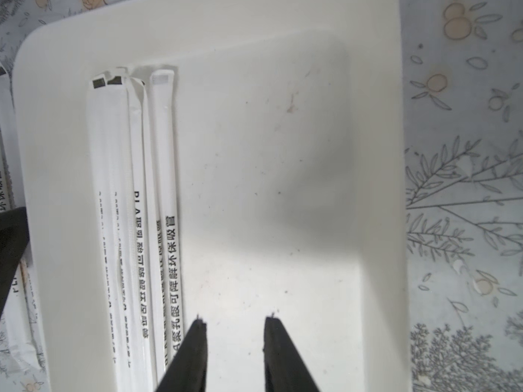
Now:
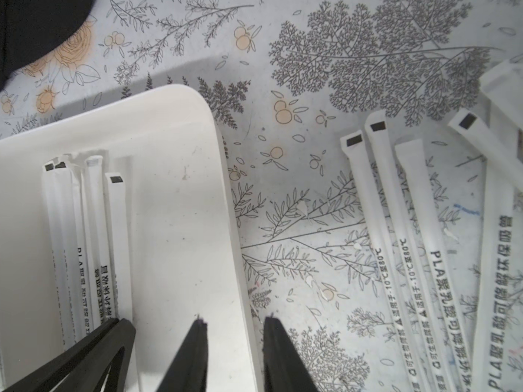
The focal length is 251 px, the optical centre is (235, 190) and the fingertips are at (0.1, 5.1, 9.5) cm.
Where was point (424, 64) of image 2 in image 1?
out of view
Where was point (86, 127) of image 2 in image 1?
[153, 25]
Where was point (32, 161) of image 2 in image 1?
[77, 72]
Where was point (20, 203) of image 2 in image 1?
[62, 129]
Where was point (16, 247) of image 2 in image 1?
[56, 183]
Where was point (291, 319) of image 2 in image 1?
[422, 312]
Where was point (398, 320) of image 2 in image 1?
out of view
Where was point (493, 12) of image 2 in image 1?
out of view
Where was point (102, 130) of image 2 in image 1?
[175, 33]
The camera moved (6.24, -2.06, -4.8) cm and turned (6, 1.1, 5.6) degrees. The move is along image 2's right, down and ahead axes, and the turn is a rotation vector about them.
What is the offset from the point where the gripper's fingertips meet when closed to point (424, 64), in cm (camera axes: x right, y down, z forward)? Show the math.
In image 1: out of view, so can't triangulate
Estimated depth ~ 15.7 cm
Right of the camera ~ 11.9 cm
Down from the camera ~ -7.4 cm
Offset = (right, down, depth) - fingertips = (11.9, -7.4, 15.7) - (0.1, 5.1, 9.5) = (11.8, -12.5, 6.2) cm
Between the fingers? no
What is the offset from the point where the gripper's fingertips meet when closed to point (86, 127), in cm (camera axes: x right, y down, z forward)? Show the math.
In image 1: (153, 25)
Lens distortion: small
Corrected for the turn = (153, 25) rotated by (-6, -1.1, -5.6) degrees = (139, 68)
Parallax in y = 68 - 127 = -59 px
Pixels from centre = 68 - 190 = -122 px
Depth = (focal length * move down - pixels from centre * move ahead) / parallax = (251 * (-2.06) - (-122) * (-4.8)) / (-59) = (-517.06 - 585.6) / (-59) = -1102.66 / (-59) = 18.7 cm
Right of the camera ~ -11.2 cm
Down from the camera ~ -4.3 cm
Offset = (right, down, depth) - fingertips = (-11.2, -4.3, 18.7) - (0.1, 5.1, 9.5) = (-11.3, -9.4, 9.2) cm
Between the fingers? no
